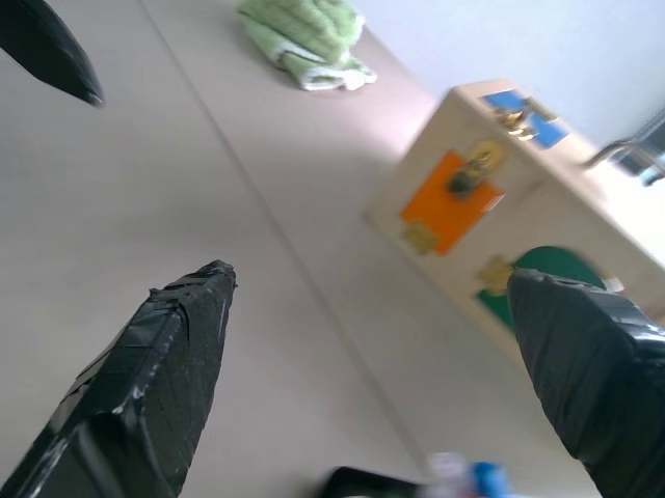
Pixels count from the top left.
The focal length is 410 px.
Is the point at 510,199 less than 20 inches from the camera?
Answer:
Yes
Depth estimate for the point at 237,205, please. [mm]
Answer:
310 millimetres
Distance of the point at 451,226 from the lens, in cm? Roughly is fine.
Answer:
31 centimetres
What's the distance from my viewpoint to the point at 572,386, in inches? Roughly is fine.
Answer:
3 inches
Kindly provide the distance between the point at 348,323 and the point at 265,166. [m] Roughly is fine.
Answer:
0.16 metres
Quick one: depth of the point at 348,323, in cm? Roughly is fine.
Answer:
29 centimetres
